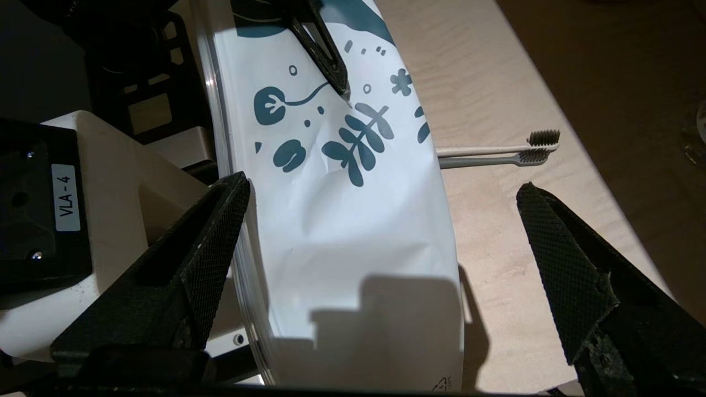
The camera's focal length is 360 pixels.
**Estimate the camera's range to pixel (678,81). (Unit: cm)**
30.3 centimeters

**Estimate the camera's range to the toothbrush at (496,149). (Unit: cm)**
30.3 centimeters

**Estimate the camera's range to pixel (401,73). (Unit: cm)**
16.3 centimeters

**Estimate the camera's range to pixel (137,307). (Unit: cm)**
6.6 centimeters

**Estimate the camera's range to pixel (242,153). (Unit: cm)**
12.7 centimeters

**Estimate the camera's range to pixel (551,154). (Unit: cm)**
30.1 centimeters

